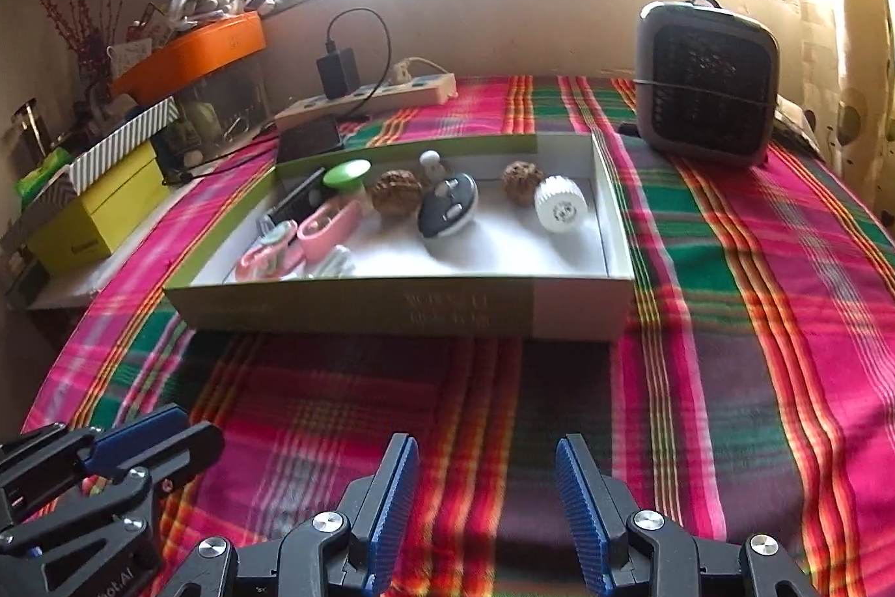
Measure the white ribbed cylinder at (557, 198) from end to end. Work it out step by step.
True size ≈ 3.2 cm
Opposite edges: (549, 176), (570, 231)
Apparent size = sqrt((570 - 549)^2 + (231 - 176)^2) = 59 px
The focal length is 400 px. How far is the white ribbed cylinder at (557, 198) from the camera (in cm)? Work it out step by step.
Distance = focal length * true size / apparent size = 400 * 3.2 / 59 = 21.7 cm
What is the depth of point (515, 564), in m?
0.112
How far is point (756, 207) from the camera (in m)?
0.227
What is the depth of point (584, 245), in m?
0.205
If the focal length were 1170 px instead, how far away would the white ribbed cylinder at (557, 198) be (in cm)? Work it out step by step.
Distance = focal length * true size / apparent size = 1170 * 3.2 / 59 = 63.5 cm
